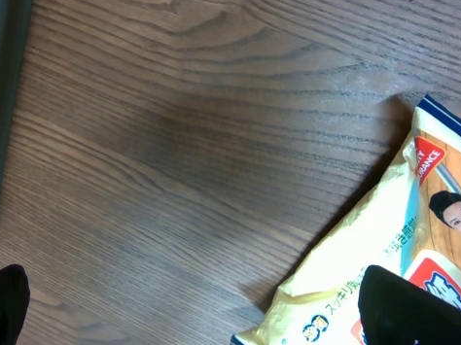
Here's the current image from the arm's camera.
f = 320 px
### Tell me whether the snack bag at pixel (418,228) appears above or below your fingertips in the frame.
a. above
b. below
a

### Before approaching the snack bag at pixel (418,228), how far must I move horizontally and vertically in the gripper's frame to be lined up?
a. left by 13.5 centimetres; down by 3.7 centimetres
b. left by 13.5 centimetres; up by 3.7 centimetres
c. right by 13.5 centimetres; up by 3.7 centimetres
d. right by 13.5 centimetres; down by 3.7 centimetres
d

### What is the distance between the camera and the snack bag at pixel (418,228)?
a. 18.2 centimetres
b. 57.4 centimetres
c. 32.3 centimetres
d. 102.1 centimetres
a

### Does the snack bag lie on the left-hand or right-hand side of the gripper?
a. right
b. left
a

